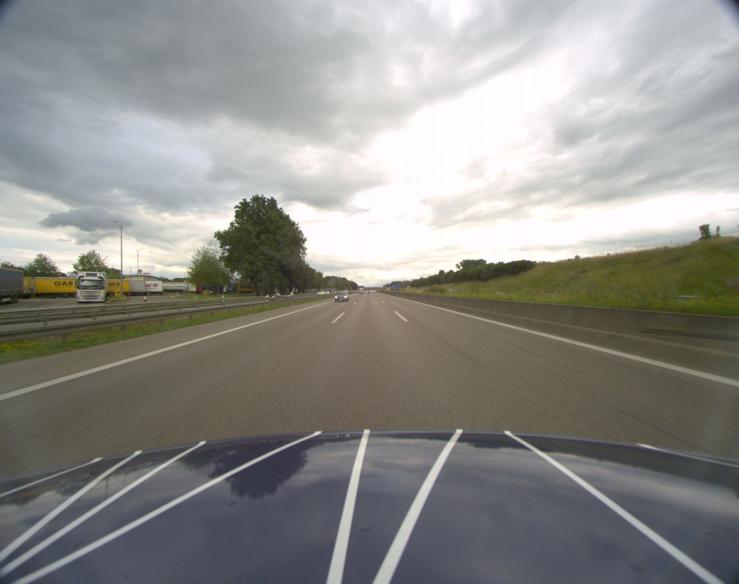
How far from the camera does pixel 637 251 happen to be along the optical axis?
156 feet

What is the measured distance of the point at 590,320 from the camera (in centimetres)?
766

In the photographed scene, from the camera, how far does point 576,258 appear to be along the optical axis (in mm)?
75054

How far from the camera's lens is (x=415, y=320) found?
47.3 feet

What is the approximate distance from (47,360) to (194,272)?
61.1 m

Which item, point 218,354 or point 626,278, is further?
point 626,278

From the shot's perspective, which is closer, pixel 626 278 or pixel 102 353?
pixel 102 353

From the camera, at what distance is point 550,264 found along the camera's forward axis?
69.8m

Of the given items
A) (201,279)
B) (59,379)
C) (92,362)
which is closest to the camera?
(59,379)

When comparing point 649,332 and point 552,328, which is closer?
point 649,332

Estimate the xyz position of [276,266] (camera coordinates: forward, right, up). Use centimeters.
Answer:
(6166, -2112, 565)

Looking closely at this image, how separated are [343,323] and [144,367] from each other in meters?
8.40

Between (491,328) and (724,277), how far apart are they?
3850cm

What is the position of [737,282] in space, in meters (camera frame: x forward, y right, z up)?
(28.07, 37.14, 0.90)

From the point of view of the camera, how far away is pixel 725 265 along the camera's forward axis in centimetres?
3175

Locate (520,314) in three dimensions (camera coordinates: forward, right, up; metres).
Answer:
(11.15, 6.10, -0.90)

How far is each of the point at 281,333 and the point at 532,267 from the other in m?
80.2

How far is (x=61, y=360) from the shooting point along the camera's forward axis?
7.22 meters

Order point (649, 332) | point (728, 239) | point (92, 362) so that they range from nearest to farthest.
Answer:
point (649, 332)
point (92, 362)
point (728, 239)

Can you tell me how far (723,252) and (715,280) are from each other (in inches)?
299

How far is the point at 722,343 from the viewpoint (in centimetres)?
482

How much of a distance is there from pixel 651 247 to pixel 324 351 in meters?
61.3

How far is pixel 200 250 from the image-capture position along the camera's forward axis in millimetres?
58045
